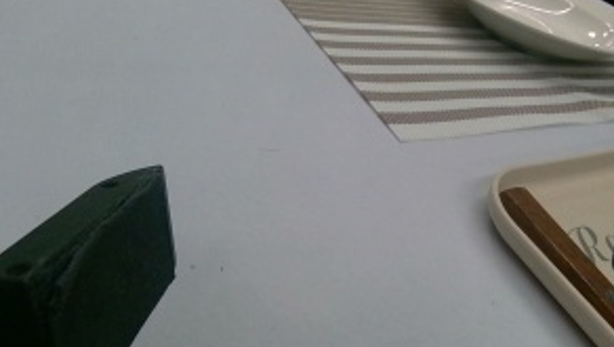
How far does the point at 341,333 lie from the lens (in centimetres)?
15.0

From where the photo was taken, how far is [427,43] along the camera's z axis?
359mm

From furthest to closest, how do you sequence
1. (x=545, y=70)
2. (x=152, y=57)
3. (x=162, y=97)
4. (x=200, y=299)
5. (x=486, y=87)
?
1. (x=545, y=70)
2. (x=486, y=87)
3. (x=152, y=57)
4. (x=162, y=97)
5. (x=200, y=299)

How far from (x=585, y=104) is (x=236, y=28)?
0.27m

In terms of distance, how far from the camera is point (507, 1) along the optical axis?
1.516 ft

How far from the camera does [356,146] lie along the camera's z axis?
232mm

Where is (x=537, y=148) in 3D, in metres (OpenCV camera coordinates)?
(0.141, -0.015, 0.267)

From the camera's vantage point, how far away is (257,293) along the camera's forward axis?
0.516 ft

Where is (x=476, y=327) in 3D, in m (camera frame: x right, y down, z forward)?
(0.061, 0.056, 0.160)

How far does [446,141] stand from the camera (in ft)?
0.83

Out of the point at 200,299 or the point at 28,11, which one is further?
the point at 28,11

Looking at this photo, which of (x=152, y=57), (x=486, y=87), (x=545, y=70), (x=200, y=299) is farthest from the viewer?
(x=545, y=70)

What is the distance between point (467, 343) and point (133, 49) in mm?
227

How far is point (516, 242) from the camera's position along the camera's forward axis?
7.21 inches

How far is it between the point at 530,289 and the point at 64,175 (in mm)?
190

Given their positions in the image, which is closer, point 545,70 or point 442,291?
point 442,291

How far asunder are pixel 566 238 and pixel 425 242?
0.195 ft

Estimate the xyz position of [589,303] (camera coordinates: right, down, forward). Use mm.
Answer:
(105, 48, 160)

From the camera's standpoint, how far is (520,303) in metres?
0.17

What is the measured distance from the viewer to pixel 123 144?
0.20 metres

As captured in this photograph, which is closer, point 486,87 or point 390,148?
point 390,148

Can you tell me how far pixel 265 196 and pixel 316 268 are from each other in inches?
1.60

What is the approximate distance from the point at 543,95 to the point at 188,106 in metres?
0.26
